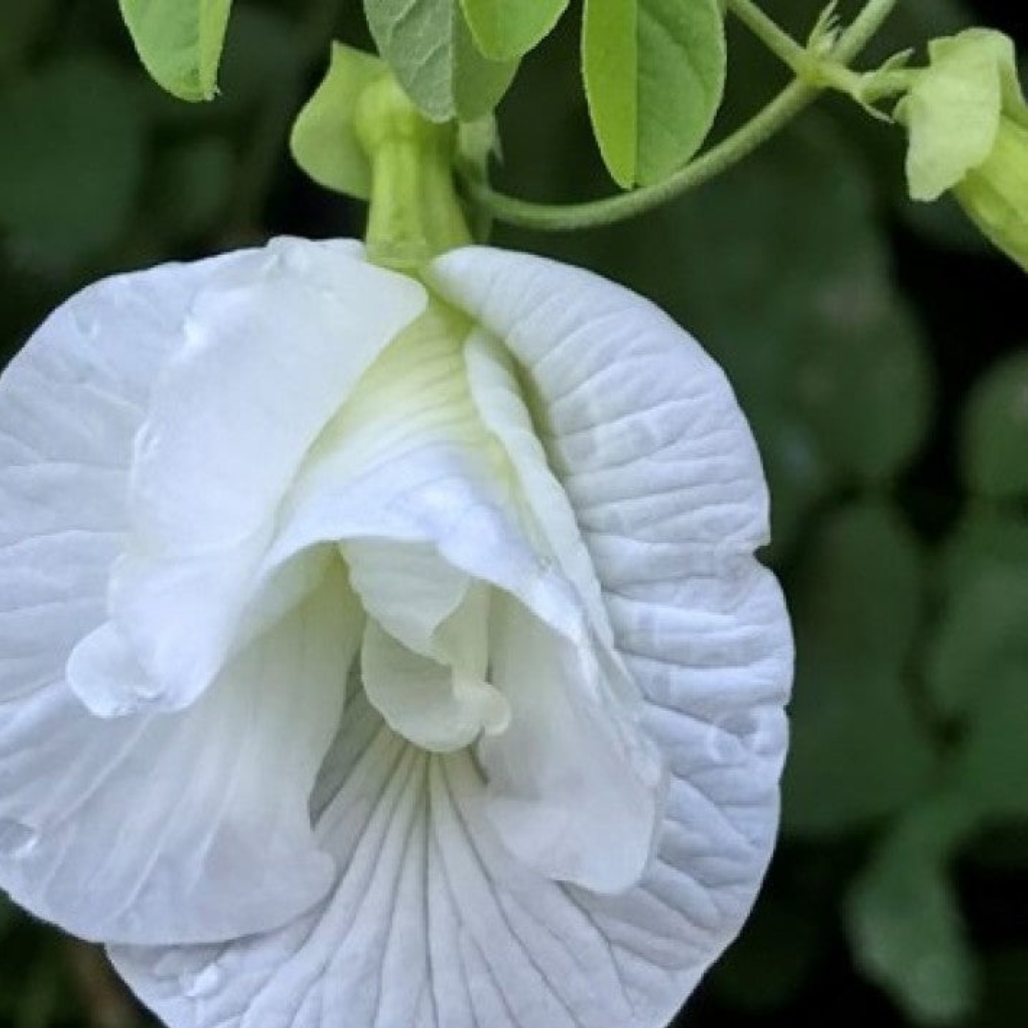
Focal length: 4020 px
depth of the butterfly pea flower at <368, 659>
No need to be exact.
Answer:
About 212 mm
depth of the small green leaflet at <336, 126>
No need to be exact.
Answer:
About 223 mm
depth of pixel <1002, 995>
No need to be exact.
Answer:
About 305 mm
depth of pixel <933, 924>
No need to be exact.
Answer:
About 278 mm
depth of pixel <639, 25>
No need to be exact.
Answer:
About 199 mm
